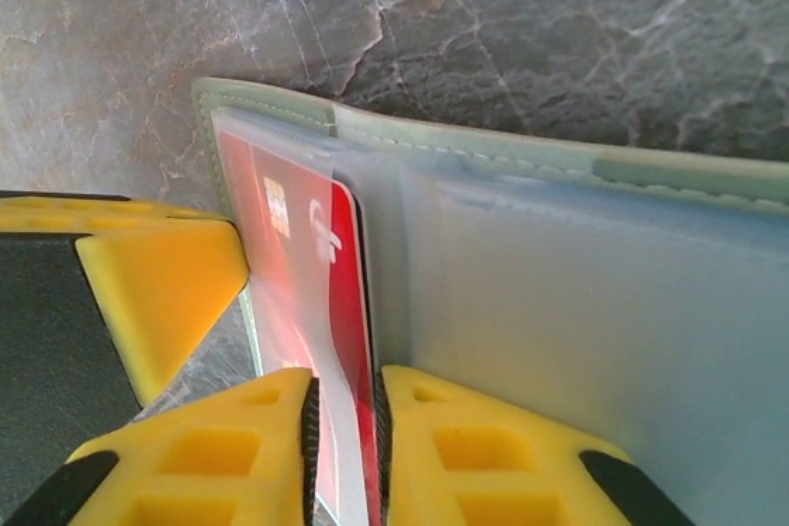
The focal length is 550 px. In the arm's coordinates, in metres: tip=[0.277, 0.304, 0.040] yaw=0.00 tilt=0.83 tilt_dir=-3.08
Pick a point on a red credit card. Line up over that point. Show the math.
Red credit card: at (297, 273)
Spot straight below the gripper: (376, 368)
Error right in the image ≈ -0.025 m
Error up in the image ≈ 0.006 m
Image right, in the arm's axes = (cos(yaw), sin(yaw)) = (cos(0.00), sin(0.00)) = (1.000, 0.000)
Image up, in the arm's axes = (-sin(yaw), cos(yaw)) = (0.000, 1.000)
Move = error right × image right + error up × image up = -0.025 × (1.000, 0.000) + 0.006 × (0.000, 1.000) = (-0.025, 0.006) m
New position = tip + move = (0.277, 0.304) + (-0.025, 0.006) = (0.252, 0.310) m
Distance to move = √((-0.025)² + 0.006²) = 0.026 m
Lined up before moving (within 0.02 m)? 0.026 ≥ 0.02, so no
